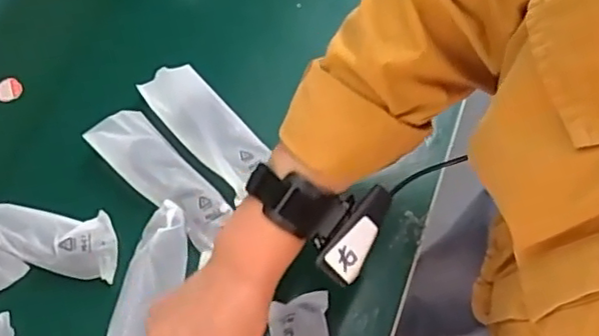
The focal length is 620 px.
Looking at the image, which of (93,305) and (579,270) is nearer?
(579,270)

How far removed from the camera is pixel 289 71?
0.78 metres

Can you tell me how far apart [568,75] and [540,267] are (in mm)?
94

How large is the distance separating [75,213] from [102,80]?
0.23m

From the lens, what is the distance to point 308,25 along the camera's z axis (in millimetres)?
754

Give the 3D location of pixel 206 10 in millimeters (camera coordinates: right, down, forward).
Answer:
(-108, -185, 722)

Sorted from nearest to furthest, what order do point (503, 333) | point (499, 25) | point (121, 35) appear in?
point (499, 25), point (503, 333), point (121, 35)

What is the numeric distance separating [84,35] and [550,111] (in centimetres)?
56.7

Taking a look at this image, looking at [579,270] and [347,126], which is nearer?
[579,270]

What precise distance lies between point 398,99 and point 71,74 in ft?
1.46

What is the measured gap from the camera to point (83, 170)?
55.7cm

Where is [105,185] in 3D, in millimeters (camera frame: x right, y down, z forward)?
(-172, 16, 547)

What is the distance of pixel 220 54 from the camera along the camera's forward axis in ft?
2.48

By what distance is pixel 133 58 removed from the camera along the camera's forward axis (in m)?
0.72

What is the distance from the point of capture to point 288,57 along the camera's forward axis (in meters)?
0.77

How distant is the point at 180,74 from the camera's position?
1.940 ft

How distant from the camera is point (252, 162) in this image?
54.9 cm

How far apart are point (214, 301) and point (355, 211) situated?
11.1 centimetres

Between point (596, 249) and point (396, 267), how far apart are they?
29.7cm

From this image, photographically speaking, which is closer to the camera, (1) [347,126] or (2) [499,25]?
(2) [499,25]

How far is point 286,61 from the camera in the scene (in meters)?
0.77

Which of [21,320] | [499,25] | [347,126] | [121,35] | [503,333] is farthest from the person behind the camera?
[121,35]

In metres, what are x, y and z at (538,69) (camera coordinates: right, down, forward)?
(0.100, -0.041, 0.259)
